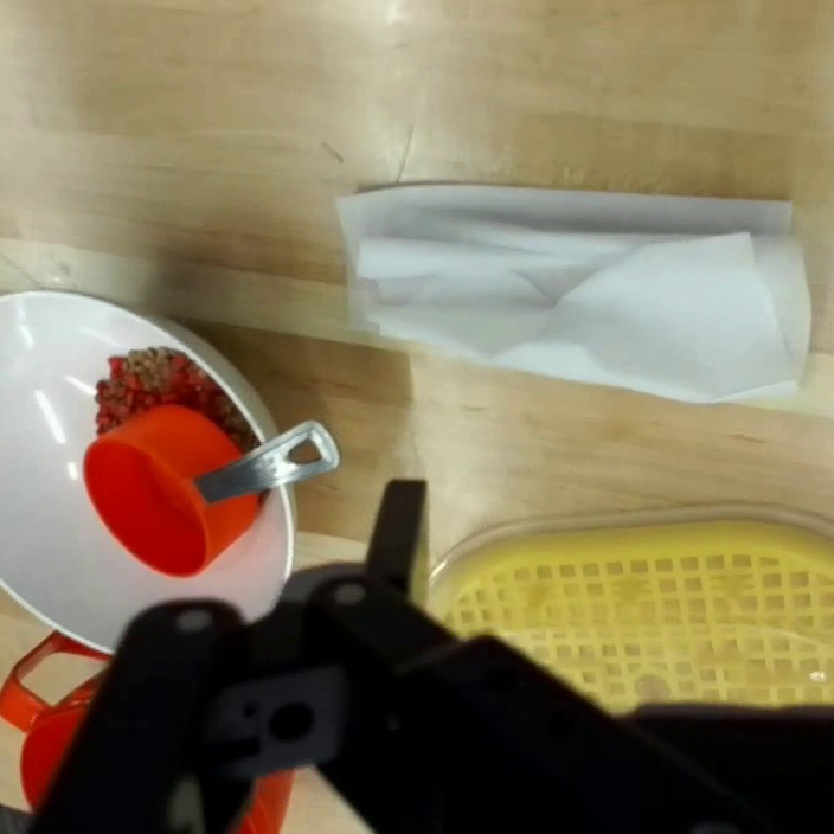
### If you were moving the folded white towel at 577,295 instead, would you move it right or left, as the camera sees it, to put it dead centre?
left

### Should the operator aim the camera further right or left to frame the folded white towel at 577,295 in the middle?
right

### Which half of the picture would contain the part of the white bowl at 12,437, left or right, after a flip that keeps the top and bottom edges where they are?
right

